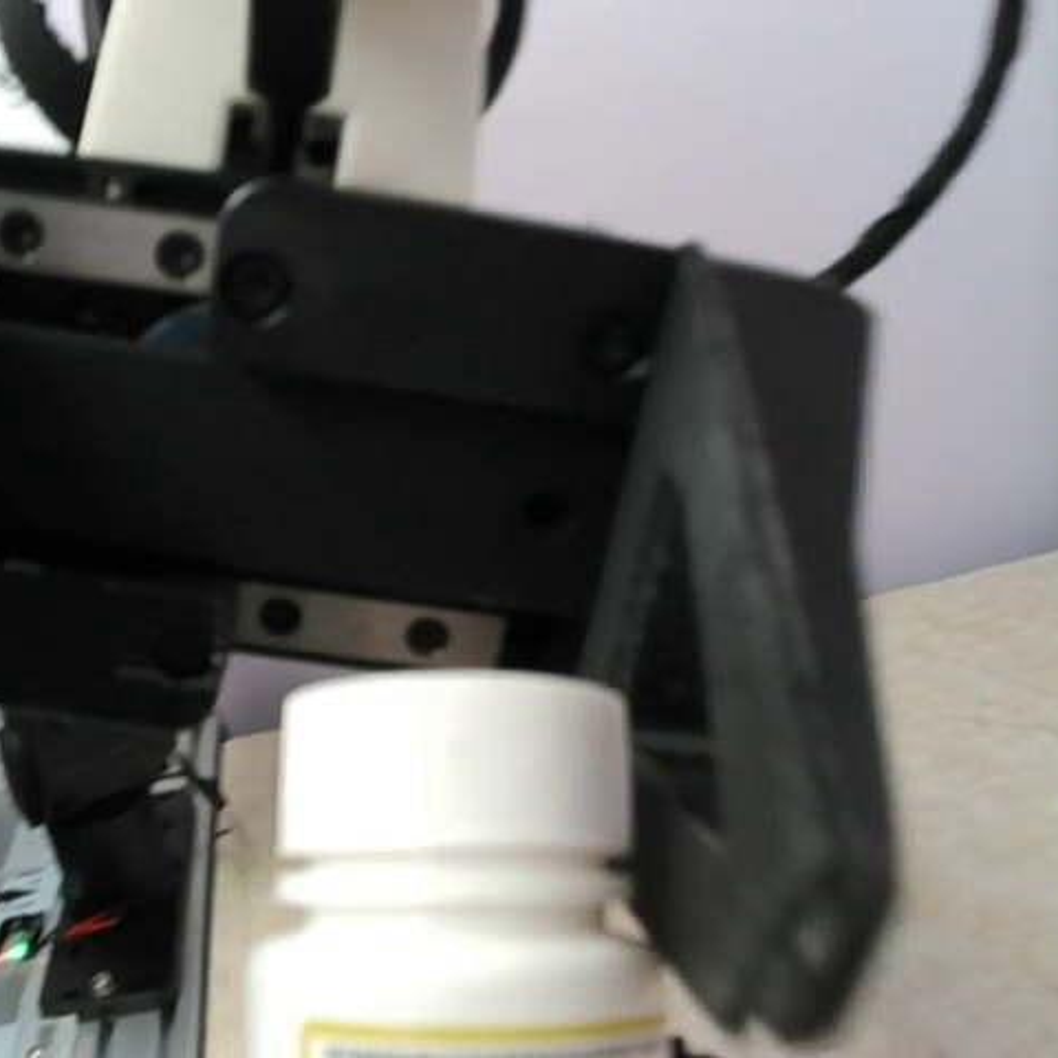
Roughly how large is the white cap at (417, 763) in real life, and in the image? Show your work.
Physical span ~ 2.7 cm
Edge pixels: (283, 763), (629, 763)
Span in the image = 629 - 283 = 346 px
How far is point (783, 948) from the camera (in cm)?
6.6
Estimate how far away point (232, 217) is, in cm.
11.5
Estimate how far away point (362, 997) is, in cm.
7.1
